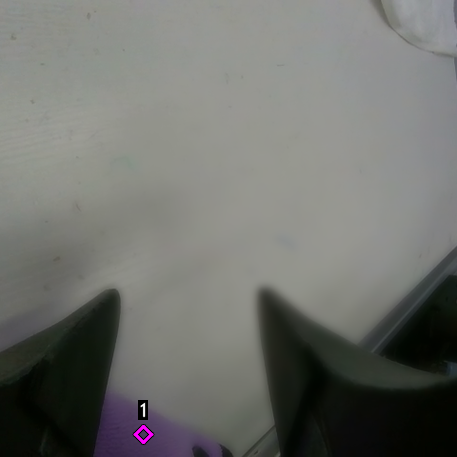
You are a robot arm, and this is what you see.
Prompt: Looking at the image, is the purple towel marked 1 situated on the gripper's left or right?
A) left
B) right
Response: A)

